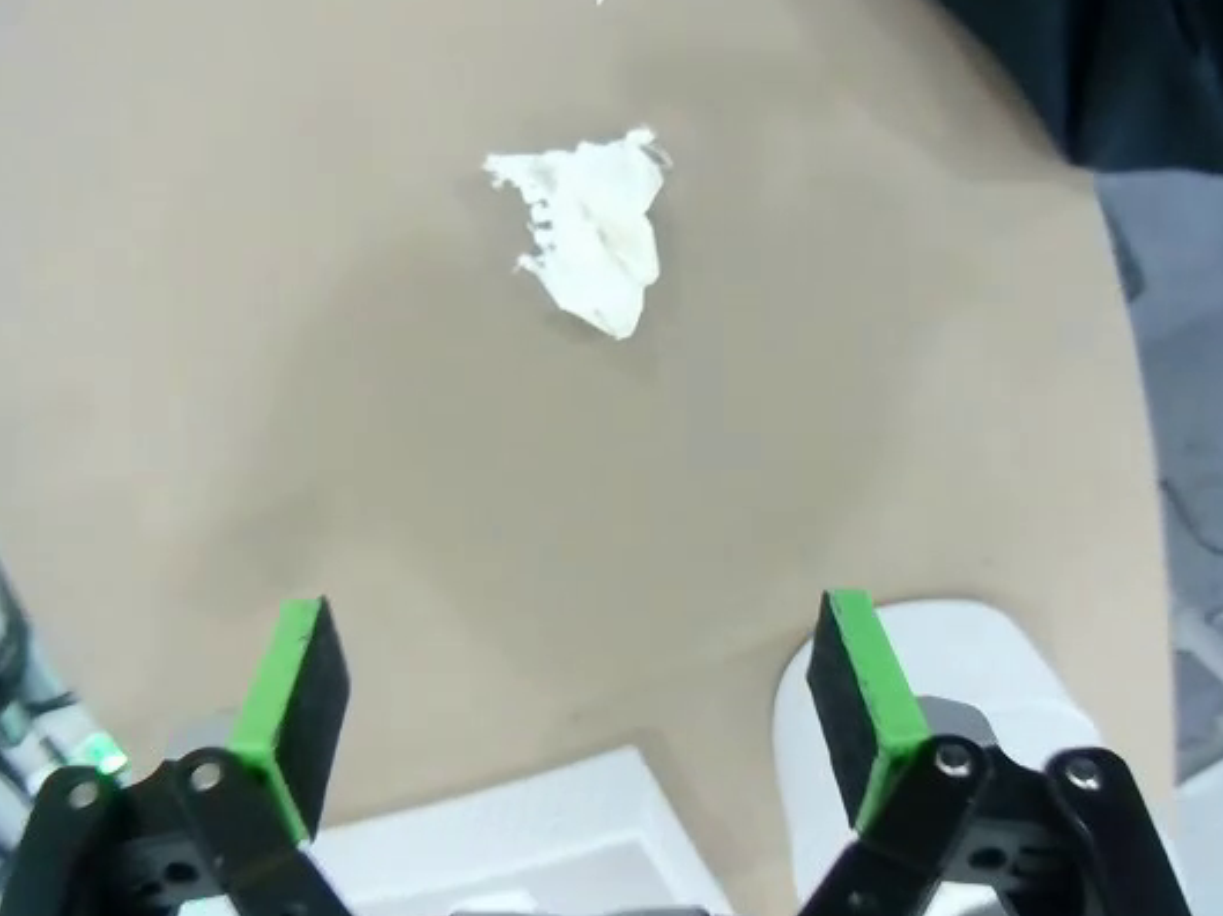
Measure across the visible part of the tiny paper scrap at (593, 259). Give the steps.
Real size: about 7.4 cm
Edges: (573, 149), (607, 331)
Size in pixels = sqrt((607 - 573)^2 + (331 - 149)^2) = 185 px
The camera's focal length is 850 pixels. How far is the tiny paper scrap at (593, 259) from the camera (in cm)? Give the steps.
Depth = focal length * real size / size in pixels = 850 * 7.4 / 185 = 34.0 cm
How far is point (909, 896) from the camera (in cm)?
7.3
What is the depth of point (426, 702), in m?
0.391
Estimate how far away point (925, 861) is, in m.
0.078
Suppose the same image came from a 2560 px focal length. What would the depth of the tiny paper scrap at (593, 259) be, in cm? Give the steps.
Depth = focal length * real size / size in pixels = 2560 * 7.4 / 185 = 102.4 cm
